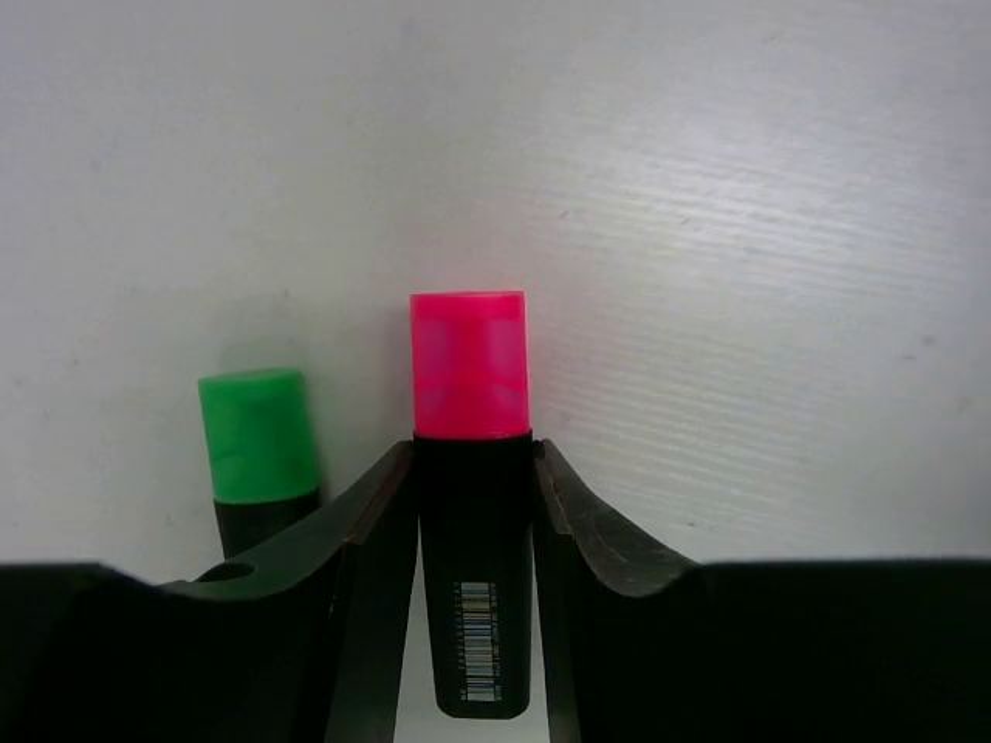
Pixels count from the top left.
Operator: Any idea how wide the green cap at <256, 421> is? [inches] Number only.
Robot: 1.0
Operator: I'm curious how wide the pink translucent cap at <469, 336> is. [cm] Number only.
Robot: 2.5
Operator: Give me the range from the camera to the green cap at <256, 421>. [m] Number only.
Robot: 0.153
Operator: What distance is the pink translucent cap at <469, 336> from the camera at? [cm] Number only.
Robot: 12.8
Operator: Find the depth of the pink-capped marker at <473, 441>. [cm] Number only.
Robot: 12.9
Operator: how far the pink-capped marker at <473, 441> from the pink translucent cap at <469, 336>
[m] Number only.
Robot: 0.022
